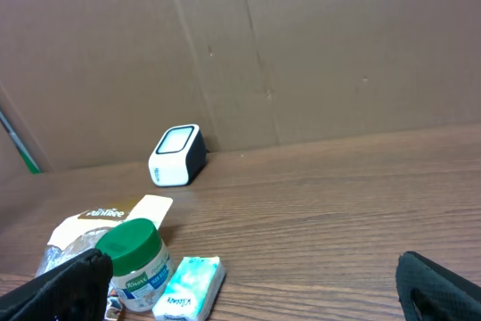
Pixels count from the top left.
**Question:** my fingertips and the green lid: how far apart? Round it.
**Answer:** 25 cm.

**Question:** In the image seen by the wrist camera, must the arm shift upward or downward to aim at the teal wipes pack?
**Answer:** Down, toward the teal wipes pack.

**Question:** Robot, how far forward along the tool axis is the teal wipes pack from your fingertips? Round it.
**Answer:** Still 13 cm.

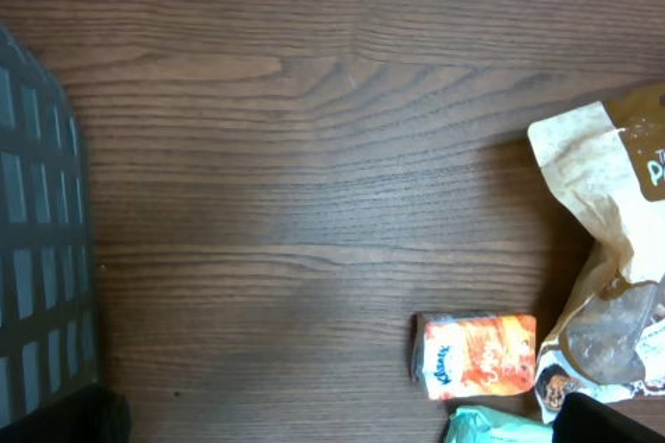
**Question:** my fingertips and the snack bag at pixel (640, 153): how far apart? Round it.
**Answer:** 24 cm.

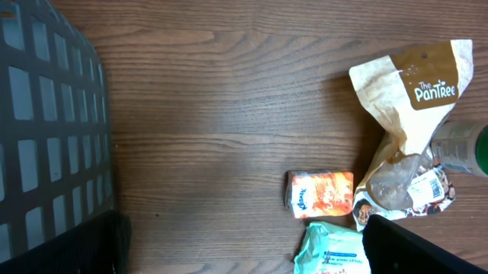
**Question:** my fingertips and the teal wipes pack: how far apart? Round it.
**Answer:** 25 cm.

